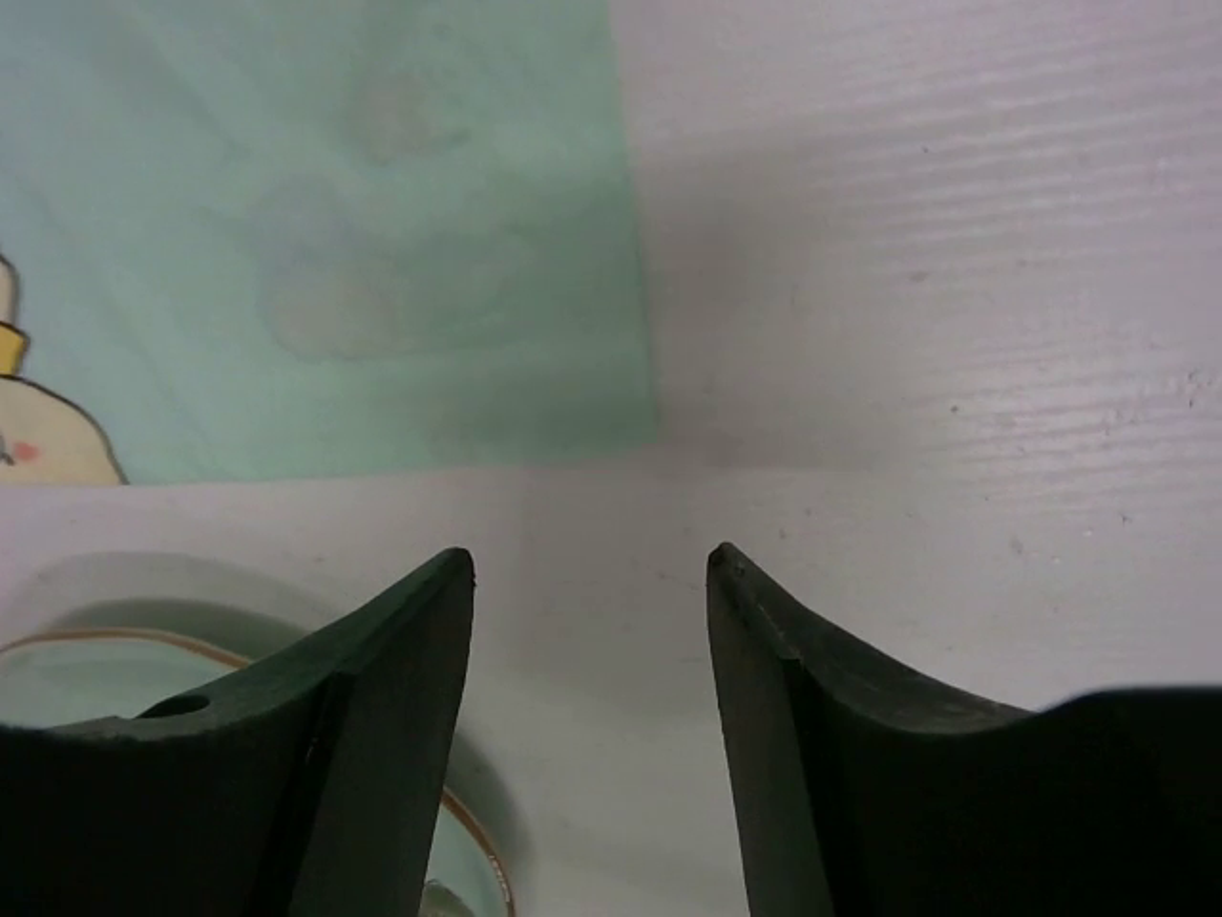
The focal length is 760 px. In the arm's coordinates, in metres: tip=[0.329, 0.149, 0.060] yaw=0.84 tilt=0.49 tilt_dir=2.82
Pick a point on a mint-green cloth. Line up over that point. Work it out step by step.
Mint-green cloth: pixel (319, 237)
Where the gripper would land: (620, 492)
Gap right in the picture ≈ -0.063 m
Gap up in the picture ≈ 0.058 m
Picture right, in the arm's axes = (cos(yaw), sin(yaw)) = (cos(0.84), sin(0.84)) = (0.667, 0.745)
Picture up, in the arm's axes = (-sin(yaw), cos(yaw)) = (-0.745, 0.667)
Move = gap right × picture right + gap up × picture up = -0.063 × (0.667, 0.745) + 0.058 × (-0.745, 0.667) = (-0.085, -0.008) m
New position = tip + move = (0.329, 0.149) + (-0.085, -0.008) = (0.244, 0.141) m
Length of the move = √((-0.085)² + (-0.008)²) = 0.085 m
Already lined up (within 0.02 m)? 0.085 ≥ 0.02, so no
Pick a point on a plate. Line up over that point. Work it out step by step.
Plate: pixel (62, 677)
Where the gripper would land: (620, 492)
Gap right in the picture ≈ -0.192 m
Gap up in the picture ≈ -0.086 m
Picture right, in the arm's axes = (cos(yaw), sin(yaw)) = (cos(0.84), sin(0.84)) = (0.667, 0.745)
Picture up, in the arm's axes = (-sin(yaw), cos(yaw)) = (-0.745, 0.667)
Move = gap right × picture right + gap up × picture up = -0.192 × (0.667, 0.745) + (-0.086) × (-0.745, 0.667) = (-0.064, -0.200) m
New position = tip + move = (0.329, 0.149) + (-0.064, -0.200) = (0.265, -0.051) m
Length of the move = √((-0.064)² + (-0.200)²) = 0.210 m
Already lined up (within 0.02 m)? 0.210 ≥ 0.02, so no
